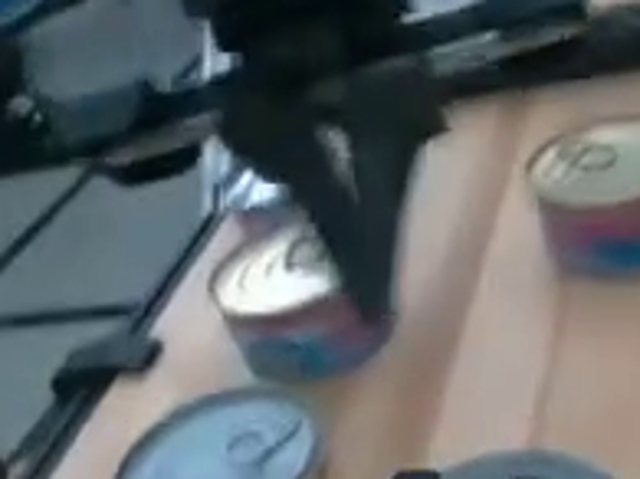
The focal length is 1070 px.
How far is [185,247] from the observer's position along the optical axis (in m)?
0.661

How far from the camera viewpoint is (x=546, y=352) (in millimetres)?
455

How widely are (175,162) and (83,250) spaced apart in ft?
8.960

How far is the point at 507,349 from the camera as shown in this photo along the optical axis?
1.534ft

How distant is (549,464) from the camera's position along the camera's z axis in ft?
1.159

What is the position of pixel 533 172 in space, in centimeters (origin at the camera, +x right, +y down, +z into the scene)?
(10.4, -3.2, 51.4)

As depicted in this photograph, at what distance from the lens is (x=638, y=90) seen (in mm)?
653

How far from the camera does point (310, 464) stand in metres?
0.395

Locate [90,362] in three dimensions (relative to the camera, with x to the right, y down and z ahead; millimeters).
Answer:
(-120, 66, 562)

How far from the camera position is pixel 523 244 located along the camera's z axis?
540 mm

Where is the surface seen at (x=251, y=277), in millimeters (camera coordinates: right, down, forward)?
(-32, 19, 507)

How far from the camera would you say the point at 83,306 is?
2.765 metres

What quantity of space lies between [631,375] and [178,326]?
0.257m

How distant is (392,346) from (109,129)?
184 millimetres

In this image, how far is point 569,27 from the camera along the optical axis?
340 millimetres

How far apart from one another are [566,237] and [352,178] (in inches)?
6.79

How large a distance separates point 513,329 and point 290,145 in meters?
0.175
